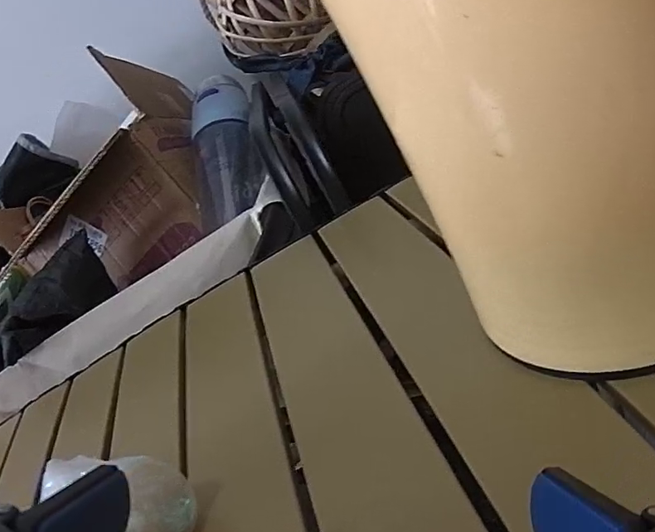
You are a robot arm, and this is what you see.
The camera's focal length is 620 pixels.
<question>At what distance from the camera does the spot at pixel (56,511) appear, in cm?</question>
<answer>9.6 centimeters from the camera.</answer>
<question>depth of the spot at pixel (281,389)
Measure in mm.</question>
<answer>The camera is 313 millimeters from the spot at pixel (281,389).</answer>
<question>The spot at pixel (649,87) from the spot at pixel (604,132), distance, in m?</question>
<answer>Approximately 0.019 meters.</answer>
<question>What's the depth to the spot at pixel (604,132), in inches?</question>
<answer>The spot at pixel (604,132) sits about 6.3 inches away.</answer>
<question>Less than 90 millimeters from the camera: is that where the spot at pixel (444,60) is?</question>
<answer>Nope.</answer>
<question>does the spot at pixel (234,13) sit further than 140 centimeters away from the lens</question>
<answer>Nope.</answer>
